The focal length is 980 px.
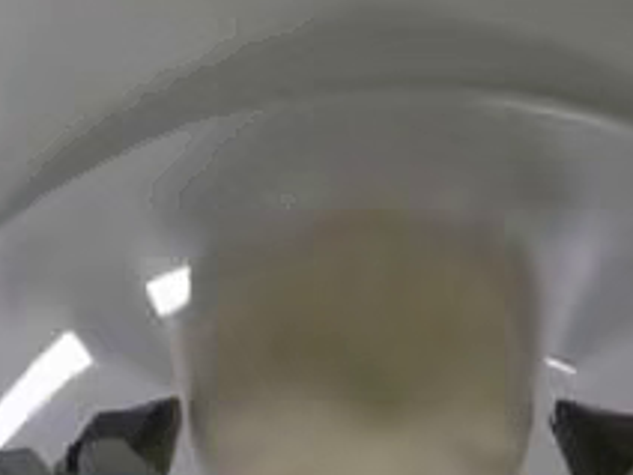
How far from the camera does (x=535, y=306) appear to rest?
24.1cm

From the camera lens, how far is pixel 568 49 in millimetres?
243

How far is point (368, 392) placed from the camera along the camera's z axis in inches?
9.40

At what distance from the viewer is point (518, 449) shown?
24.1 centimetres

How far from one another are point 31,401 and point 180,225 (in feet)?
0.183

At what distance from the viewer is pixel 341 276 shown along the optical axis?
239 mm

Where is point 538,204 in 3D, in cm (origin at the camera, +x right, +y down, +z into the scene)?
(5.4, -0.8, 23.7)

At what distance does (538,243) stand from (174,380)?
0.095 meters

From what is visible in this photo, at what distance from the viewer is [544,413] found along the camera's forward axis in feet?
0.793

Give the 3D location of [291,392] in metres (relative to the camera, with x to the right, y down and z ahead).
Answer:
(-0.006, 0.037, 0.239)

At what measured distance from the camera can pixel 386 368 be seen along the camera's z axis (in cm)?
23.9

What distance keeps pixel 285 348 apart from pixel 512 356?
0.056 m

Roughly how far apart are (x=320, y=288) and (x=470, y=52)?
0.069 m

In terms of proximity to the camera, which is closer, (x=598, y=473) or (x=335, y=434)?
(x=598, y=473)

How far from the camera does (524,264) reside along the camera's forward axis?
0.240m

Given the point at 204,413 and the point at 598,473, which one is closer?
the point at 598,473

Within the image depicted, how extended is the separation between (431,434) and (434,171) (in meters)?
0.064

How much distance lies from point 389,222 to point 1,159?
0.316 feet

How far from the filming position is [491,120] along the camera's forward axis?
9.18 inches

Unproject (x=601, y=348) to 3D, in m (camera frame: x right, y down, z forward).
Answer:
(0.071, 0.027, 0.243)
